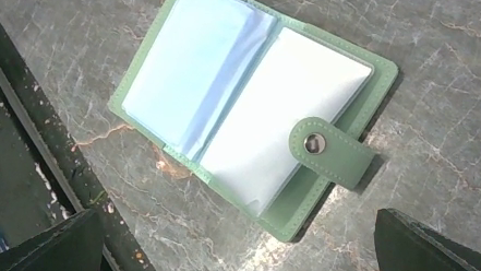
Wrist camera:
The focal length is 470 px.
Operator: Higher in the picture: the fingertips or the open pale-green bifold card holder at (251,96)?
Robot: The open pale-green bifold card holder at (251,96)
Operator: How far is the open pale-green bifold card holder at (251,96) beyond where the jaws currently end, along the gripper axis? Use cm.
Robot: 11.0
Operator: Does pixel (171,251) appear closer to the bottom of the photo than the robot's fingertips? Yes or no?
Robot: Yes
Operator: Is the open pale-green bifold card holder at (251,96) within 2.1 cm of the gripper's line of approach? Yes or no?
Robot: No
